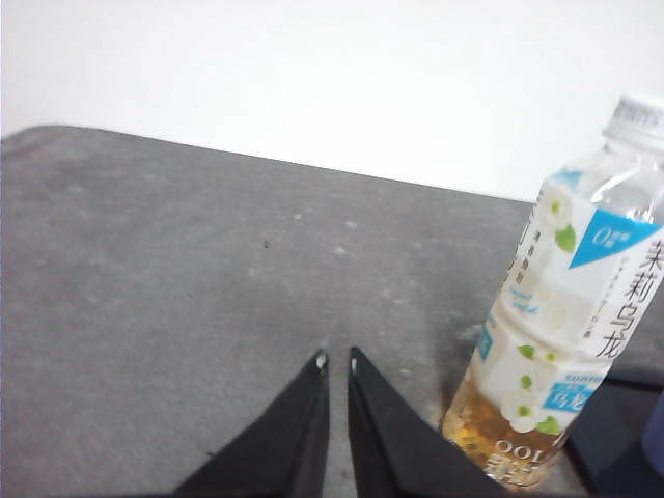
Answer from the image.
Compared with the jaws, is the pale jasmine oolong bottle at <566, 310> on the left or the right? right
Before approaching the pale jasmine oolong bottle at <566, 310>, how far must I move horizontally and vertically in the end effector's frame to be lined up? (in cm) 10 to the right, 3 down
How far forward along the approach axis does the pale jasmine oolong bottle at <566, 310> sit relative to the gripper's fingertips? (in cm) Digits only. 8
